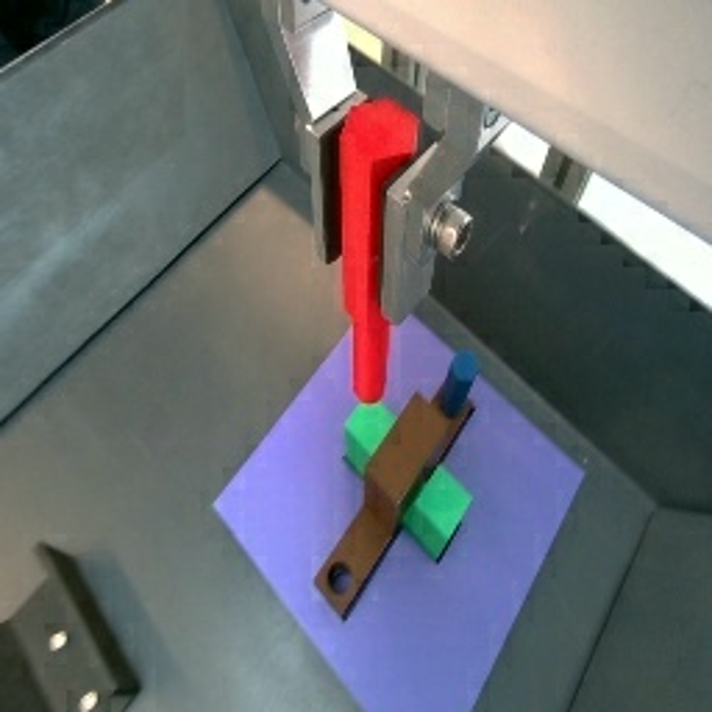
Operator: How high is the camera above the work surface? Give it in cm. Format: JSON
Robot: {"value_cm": 42.3}
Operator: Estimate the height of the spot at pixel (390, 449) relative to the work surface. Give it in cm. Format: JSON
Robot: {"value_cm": 13.3}
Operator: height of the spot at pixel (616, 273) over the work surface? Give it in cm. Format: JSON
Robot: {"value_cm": 14.1}
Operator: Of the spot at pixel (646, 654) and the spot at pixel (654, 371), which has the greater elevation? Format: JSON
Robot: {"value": "spot at pixel (654, 371)"}
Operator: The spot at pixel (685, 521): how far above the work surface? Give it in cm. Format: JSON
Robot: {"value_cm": 3.1}
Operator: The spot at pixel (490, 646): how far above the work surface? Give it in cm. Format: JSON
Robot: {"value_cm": 5.5}
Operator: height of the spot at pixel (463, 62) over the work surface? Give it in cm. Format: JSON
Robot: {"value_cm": 37.8}
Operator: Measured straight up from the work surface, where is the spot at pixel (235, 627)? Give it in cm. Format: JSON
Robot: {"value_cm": 0.0}
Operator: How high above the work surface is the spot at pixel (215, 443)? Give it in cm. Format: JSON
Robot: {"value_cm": 0.0}
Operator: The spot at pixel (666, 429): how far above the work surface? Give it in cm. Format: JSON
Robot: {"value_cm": 7.0}
